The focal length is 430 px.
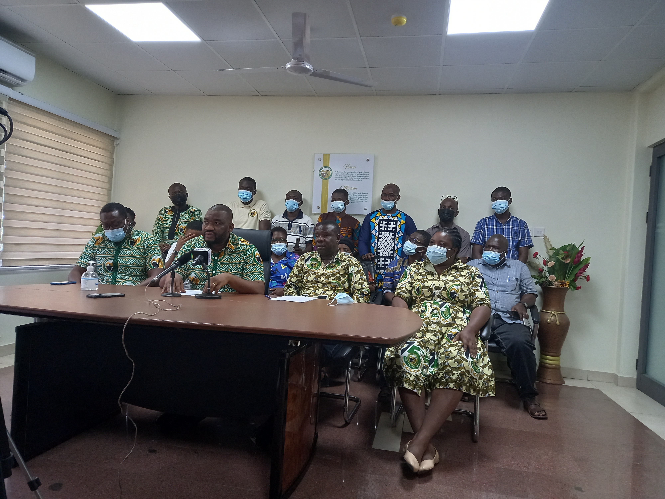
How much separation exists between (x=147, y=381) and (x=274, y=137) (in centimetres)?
326

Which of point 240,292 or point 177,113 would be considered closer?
point 240,292

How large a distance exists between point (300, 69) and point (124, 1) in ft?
4.33

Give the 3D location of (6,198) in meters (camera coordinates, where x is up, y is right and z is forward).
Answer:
(0.45, -2.87, 3.76)

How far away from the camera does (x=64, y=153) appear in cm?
434

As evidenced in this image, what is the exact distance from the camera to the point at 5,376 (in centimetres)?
305

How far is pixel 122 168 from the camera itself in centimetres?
509

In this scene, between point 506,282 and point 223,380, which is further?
point 506,282

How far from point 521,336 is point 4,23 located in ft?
15.3

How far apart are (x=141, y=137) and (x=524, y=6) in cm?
419

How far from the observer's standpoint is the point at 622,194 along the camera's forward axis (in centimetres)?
404

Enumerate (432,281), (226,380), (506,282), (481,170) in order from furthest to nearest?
(481,170), (506,282), (432,281), (226,380)

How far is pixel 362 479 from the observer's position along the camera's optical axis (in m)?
1.90

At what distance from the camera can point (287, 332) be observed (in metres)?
1.41

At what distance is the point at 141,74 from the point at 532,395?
4556 millimetres

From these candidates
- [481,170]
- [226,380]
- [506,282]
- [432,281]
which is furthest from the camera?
[481,170]

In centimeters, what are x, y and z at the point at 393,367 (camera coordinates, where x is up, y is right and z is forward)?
(-61, 31, 221)

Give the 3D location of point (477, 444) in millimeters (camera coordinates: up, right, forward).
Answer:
(-1067, 795, 2346)

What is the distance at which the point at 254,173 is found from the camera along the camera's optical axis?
15.9 ft

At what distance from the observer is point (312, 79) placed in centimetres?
420

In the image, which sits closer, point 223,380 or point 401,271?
point 223,380

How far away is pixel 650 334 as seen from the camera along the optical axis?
3.74 metres

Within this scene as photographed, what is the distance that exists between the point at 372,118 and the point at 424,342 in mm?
2985
